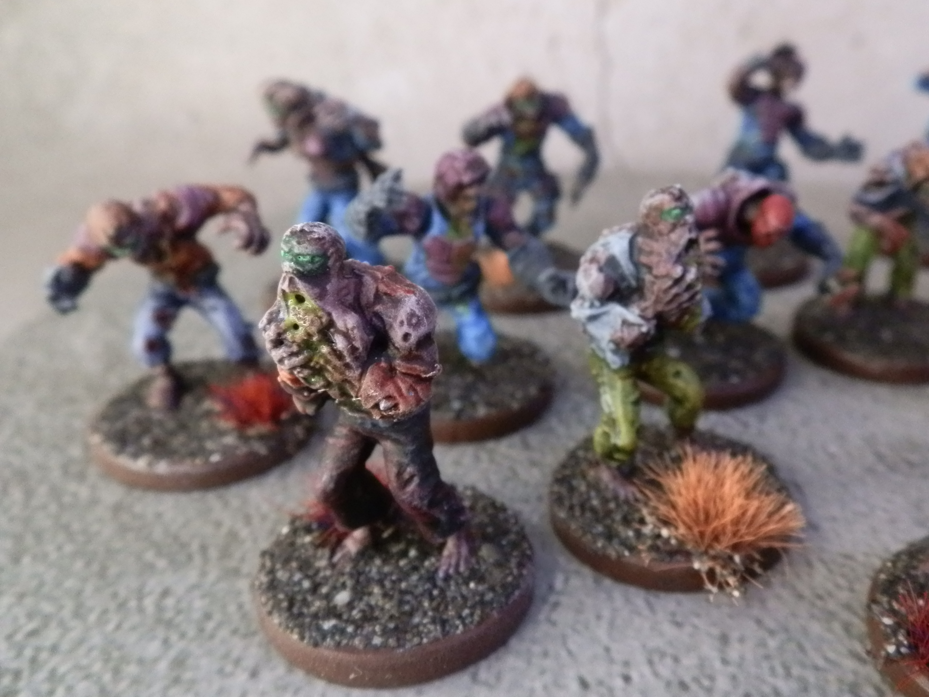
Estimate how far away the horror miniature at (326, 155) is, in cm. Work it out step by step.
Endpoints: (270, 81), (382, 263)
Real size: about 3.3 cm
Size in the image = sqrt((382 - 270)^2 + (263 - 81)^2) = 214 px
Focal length: about 880 px
Distance from the camera = focal length * real size / size in the image = 880 * 3.3 / 214 = 13.6 cm
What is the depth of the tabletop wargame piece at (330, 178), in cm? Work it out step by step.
Endpoints: (268, 83), (382, 263)
Real size: about 3.3 cm
Size in the image = sqrt((382 - 268)^2 + (263 - 83)^2) = 213 px
Distance from the camera = focal length * real size / size in the image = 880 * 3.3 / 213 = 13.6 cm
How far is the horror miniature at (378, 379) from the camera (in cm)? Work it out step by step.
Endpoints: (331, 227), (323, 680)
Real size: about 3.8 cm
Size in the image = sqrt((331 - 323)^2 + (680 - 227)^2) = 453 px
Distance from the camera = focal length * real size / size in the image = 880 * 3.8 / 453 = 7.4 cm
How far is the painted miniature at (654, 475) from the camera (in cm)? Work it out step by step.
Endpoints: (608, 228), (737, 594)
Real size: about 3.7 cm
Size in the image = sqrt((737 - 608)^2 + (594 - 228)^2) = 388 px
Distance from the camera = focal length * real size / size in the image = 880 * 3.7 / 388 = 8.4 cm
